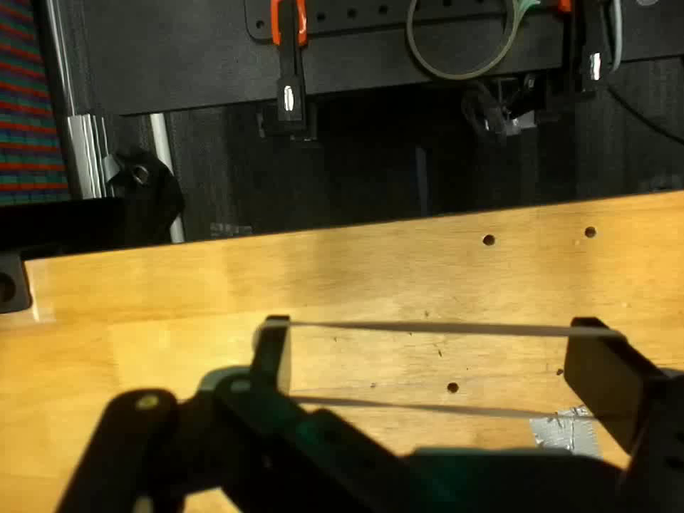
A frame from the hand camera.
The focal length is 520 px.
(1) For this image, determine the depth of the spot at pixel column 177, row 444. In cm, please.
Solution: about 10.6cm
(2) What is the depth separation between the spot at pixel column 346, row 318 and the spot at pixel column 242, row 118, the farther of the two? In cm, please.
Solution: about 74.8cm
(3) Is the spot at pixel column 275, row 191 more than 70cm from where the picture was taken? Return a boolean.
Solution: true
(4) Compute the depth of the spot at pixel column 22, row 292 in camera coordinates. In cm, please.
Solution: about 47.7cm
